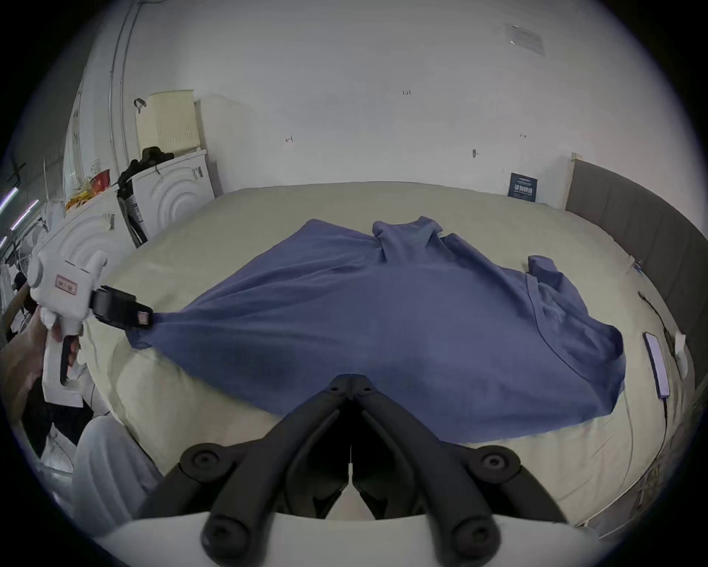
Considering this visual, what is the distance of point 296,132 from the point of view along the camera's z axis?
926 millimetres

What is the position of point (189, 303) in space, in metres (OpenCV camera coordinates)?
(-0.277, 0.033, 0.282)

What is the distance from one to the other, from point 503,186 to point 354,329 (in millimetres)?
1134

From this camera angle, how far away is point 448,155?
840 millimetres

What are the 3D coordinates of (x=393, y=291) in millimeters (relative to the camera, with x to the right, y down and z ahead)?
(52, 9, 272)

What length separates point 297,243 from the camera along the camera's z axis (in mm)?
388

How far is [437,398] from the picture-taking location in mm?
163

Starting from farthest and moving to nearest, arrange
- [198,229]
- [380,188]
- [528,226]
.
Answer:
1. [380,188]
2. [198,229]
3. [528,226]

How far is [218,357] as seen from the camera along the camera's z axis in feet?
0.611

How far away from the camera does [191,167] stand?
0.895 meters

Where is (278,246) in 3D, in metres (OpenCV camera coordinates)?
(-0.147, -0.073, 0.388)

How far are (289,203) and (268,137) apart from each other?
0.682m

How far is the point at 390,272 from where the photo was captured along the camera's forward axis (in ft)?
0.991

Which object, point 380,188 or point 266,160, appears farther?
point 266,160

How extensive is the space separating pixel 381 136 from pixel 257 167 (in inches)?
30.64

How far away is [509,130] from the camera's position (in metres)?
0.651

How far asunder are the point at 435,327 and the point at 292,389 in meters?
0.165

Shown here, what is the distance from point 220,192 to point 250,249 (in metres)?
1.284

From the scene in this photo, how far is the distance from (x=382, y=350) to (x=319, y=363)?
0.212ft

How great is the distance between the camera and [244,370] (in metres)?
0.186

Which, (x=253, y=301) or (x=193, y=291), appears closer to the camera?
(x=253, y=301)

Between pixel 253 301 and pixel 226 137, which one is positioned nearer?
pixel 253 301

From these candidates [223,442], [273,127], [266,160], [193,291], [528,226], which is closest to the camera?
[223,442]
